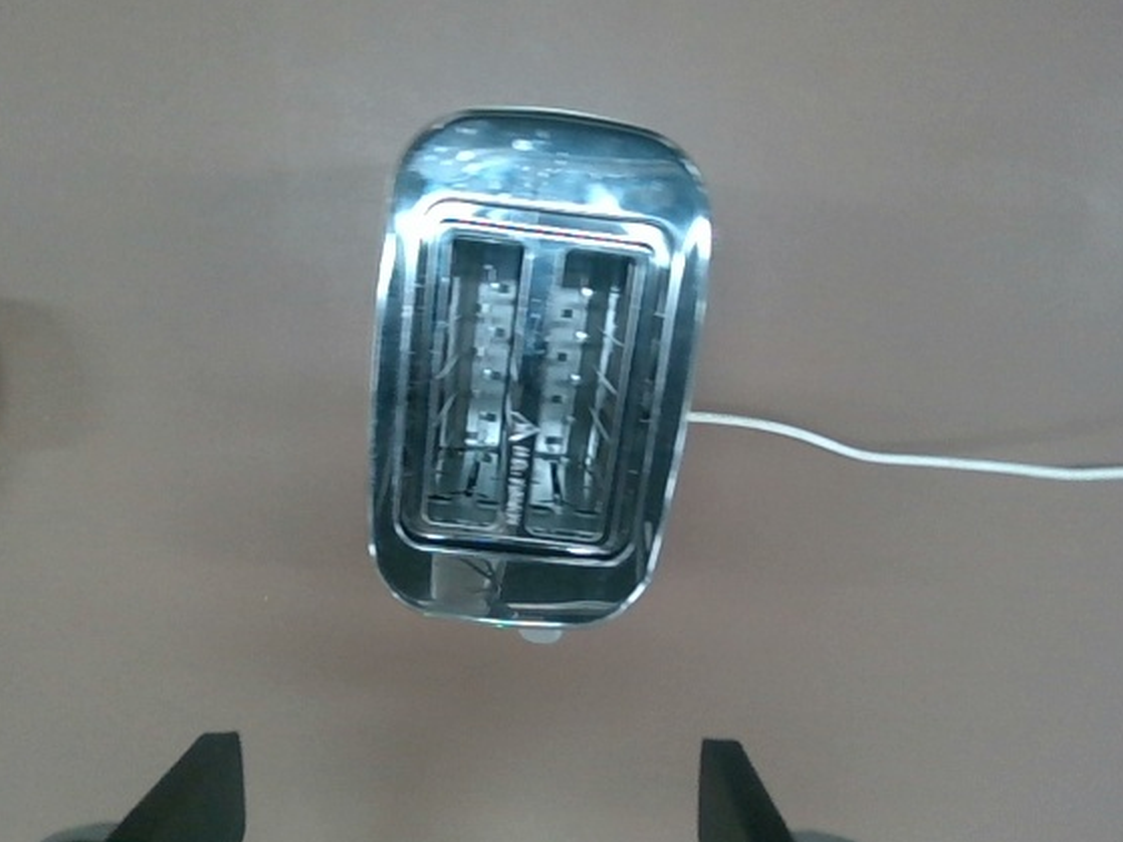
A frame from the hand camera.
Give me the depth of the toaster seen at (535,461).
38.5 centimeters

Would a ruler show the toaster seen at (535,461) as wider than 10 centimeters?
yes

